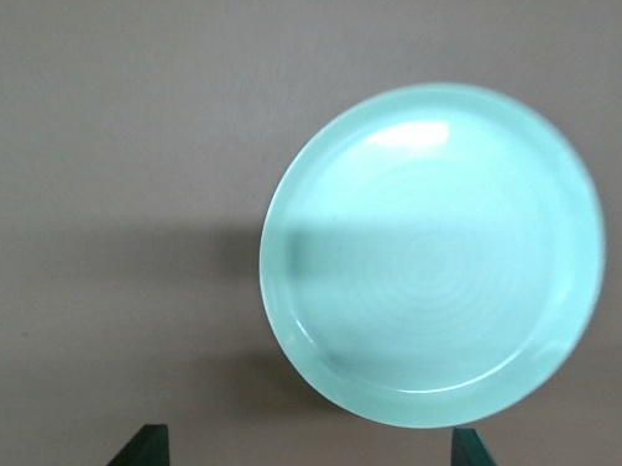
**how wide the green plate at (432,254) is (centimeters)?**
19.5

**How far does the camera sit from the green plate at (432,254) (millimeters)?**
275

